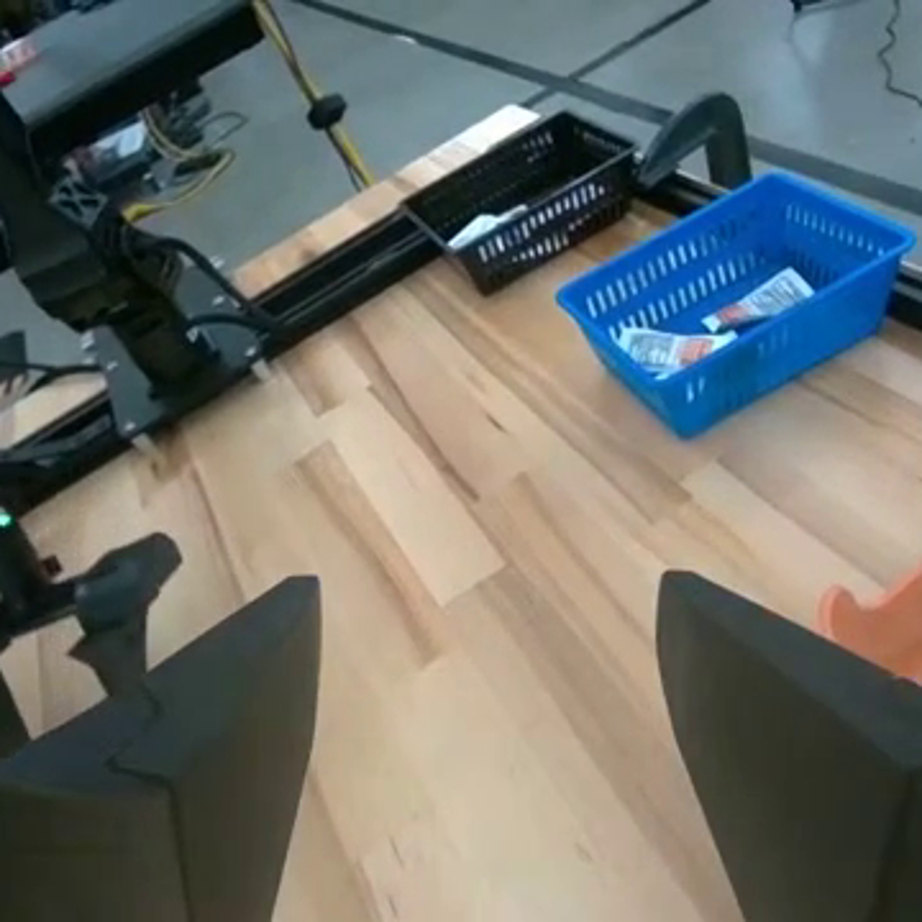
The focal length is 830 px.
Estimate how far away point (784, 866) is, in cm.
7.6
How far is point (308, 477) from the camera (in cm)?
54.7
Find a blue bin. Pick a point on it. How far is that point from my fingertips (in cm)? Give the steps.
Where the fingertips would meet: pixel (498, 607), depth ≈ 10.9 cm
Blue bin: pixel (774, 226), depth ≈ 49.7 cm
Forward = object depth − fingertip depth = 49.7 − 10.9 = 38.8 cm
Right of the fingertips ≈ 20.5 cm
Down from the fingertips ≈ -16.3 cm
Distance = √(forward² + right² + down²) = √(38.8² + 20.5² + (-16.3)²) = 46.8 cm
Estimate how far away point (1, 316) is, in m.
3.236
